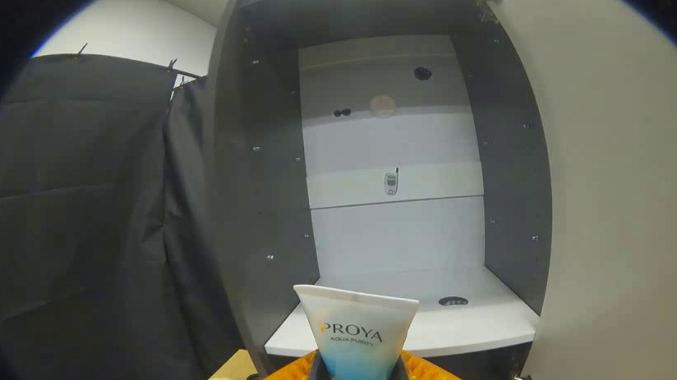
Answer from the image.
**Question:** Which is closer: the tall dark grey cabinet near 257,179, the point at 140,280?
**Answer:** The tall dark grey cabinet near 257,179.

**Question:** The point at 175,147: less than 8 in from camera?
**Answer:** No.

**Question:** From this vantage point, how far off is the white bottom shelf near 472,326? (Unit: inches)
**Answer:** 4.1 in.

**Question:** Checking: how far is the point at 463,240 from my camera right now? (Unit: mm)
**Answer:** 190 mm.

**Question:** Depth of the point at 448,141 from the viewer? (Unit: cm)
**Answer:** 19.7 cm.

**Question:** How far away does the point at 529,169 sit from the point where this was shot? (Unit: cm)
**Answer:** 11.2 cm.

